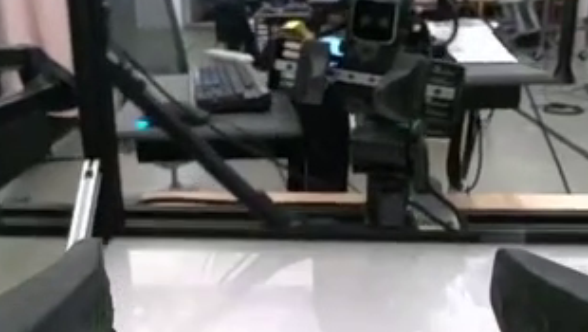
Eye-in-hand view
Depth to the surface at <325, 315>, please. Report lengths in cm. ~62.1cm
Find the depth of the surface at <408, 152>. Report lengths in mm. ~741mm
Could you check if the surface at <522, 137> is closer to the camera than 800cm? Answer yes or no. Yes
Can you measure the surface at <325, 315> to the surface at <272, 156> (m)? ~0.448m
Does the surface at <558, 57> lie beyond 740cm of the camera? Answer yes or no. No
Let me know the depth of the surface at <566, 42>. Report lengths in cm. ~515.3cm
